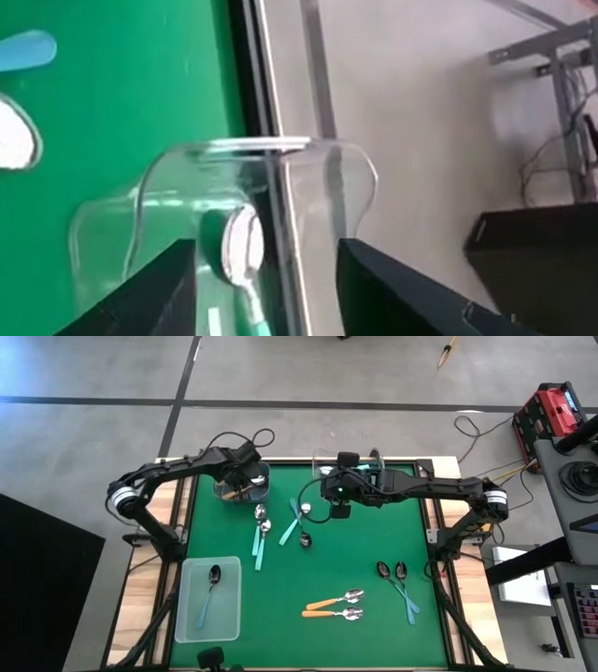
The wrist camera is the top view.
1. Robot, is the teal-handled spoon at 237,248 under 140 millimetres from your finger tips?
no
